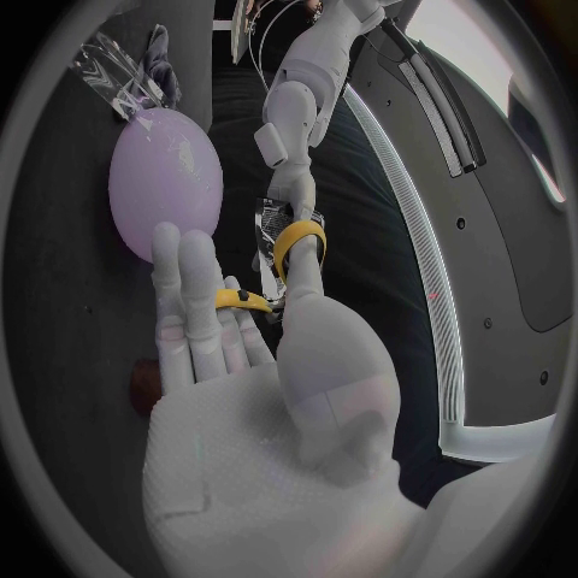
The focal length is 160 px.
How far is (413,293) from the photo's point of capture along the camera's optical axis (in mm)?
1056

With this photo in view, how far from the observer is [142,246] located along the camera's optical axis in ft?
0.467

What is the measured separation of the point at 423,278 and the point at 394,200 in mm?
654

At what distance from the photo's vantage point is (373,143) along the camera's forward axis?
4.685 feet

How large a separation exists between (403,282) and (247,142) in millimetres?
1404

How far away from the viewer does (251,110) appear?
1049 mm

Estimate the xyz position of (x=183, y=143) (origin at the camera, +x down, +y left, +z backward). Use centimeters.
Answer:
(-12.0, 10.4, -12.3)

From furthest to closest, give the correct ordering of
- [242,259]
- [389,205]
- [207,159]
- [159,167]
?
[389,205] → [242,259] → [207,159] → [159,167]

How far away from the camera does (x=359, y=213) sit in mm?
1060

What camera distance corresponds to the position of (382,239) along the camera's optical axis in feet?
3.538

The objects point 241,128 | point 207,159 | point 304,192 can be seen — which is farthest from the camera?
point 241,128

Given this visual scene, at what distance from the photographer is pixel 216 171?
17.5 centimetres

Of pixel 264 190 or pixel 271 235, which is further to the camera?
pixel 264 190

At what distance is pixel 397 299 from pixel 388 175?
43.33 inches

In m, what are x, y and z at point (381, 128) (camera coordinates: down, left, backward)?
(-1.457, -1.102, -1.303)

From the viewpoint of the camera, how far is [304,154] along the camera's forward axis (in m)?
0.215

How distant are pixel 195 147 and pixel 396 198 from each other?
177.3 cm

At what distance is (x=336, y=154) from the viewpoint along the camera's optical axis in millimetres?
1164

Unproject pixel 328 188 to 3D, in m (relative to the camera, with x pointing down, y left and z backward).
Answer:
(-0.555, -0.306, -1.023)

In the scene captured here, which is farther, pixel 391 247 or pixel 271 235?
pixel 391 247

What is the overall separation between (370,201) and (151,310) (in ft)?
4.710

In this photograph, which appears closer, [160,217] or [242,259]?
[160,217]

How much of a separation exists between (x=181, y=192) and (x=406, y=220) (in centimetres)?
171.6
